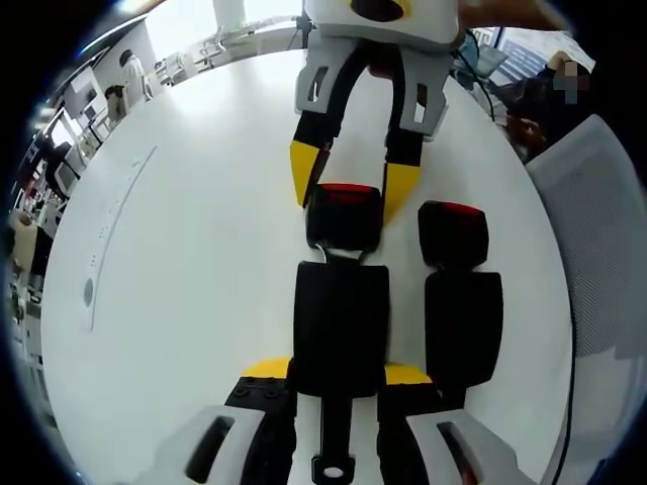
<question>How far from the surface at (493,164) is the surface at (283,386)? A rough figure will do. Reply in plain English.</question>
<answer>Somewhere around 12 in.</answer>
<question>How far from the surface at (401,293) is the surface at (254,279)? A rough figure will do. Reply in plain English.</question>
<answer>Somewhere around 4 in.</answer>
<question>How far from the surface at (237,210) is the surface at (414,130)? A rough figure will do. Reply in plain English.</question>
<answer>Somewhere around 6 in.</answer>
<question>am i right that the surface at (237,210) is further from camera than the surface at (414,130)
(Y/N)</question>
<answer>Y</answer>
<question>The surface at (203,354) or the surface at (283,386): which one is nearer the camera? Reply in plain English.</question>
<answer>It looks like the surface at (283,386) is nearer.</answer>
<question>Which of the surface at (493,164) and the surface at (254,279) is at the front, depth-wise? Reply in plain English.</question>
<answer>Looks like the surface at (254,279).</answer>
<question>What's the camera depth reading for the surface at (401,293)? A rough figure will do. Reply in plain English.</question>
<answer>The surface at (401,293) sits about 5 in away.</answer>
